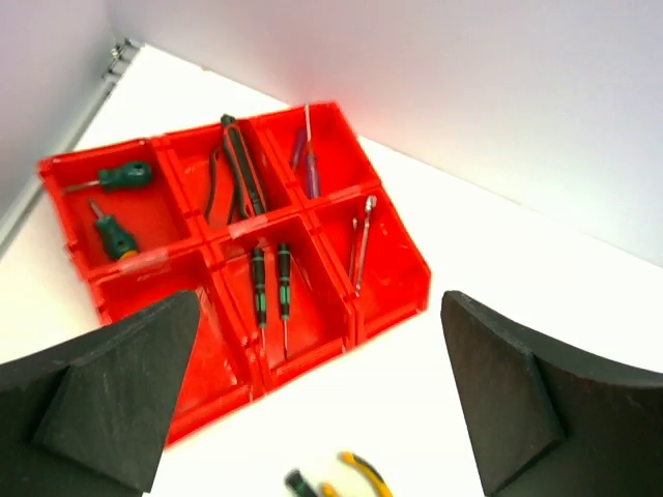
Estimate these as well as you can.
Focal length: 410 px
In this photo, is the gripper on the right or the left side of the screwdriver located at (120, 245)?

right

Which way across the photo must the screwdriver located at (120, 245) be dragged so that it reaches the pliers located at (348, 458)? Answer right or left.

right

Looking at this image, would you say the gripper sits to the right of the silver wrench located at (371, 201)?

no

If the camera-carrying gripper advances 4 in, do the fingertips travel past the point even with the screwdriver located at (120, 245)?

no

